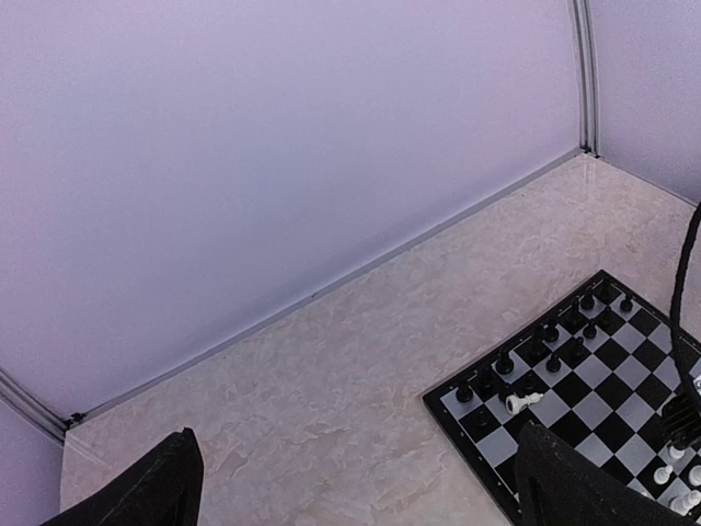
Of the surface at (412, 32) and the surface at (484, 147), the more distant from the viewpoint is the surface at (484, 147).
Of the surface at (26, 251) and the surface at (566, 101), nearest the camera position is the surface at (26, 251).
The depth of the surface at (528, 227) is 0.547 m.
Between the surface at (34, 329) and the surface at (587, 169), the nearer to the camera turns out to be the surface at (34, 329).
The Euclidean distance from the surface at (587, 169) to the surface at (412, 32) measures 0.409 m.
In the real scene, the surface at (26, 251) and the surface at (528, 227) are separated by 0.729 m, point to point.
